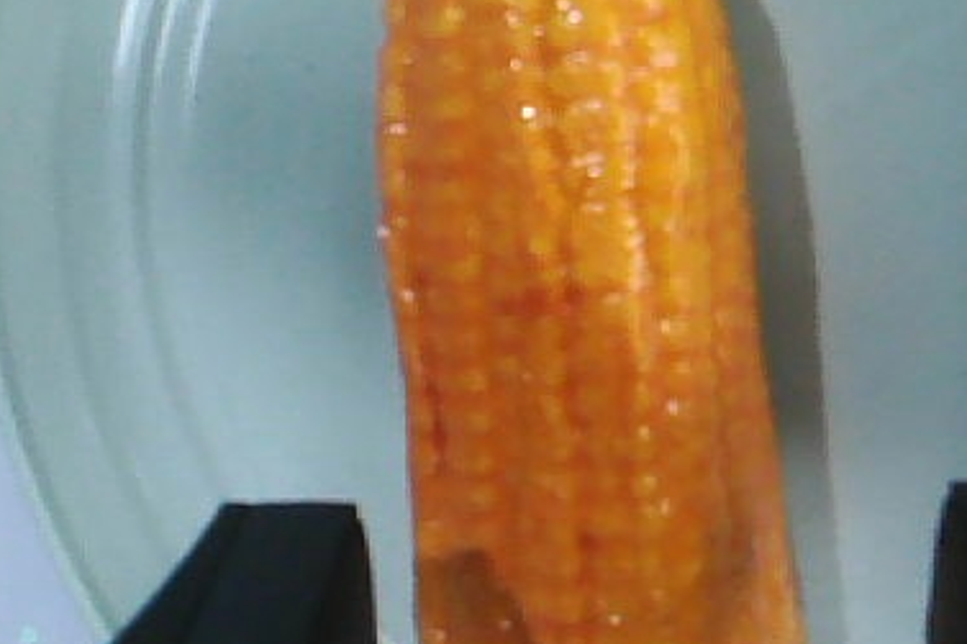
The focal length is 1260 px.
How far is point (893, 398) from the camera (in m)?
0.16
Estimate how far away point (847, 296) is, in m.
0.16
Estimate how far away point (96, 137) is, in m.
0.19
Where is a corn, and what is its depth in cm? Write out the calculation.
Location: (609, 593)
Edges: (402, 341), (754, 306)
Size in the image = √((754 - 402)² + (341 - 306)²) = 354 px
Real size ≈ 4.1 cm
Distance from the camera = focal length × real size / size in the image = 1260 × 4.1 / 354 = 14.6 cm
